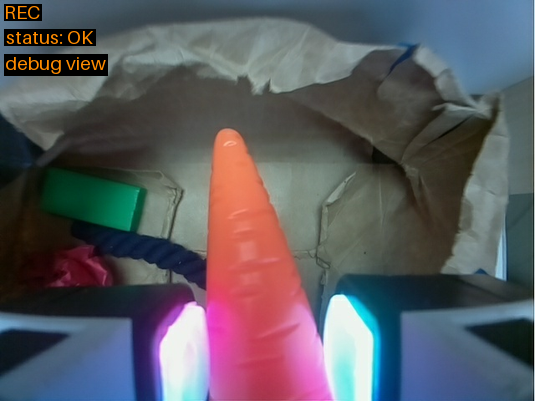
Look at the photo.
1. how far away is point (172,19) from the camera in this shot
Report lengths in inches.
5.1 inches from the camera.
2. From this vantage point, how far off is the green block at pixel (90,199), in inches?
That's 6.6 inches.
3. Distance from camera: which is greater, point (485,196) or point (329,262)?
Point (329,262) is further away.
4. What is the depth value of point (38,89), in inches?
3.6 inches, roughly.
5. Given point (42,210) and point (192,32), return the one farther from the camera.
It would be point (42,210).
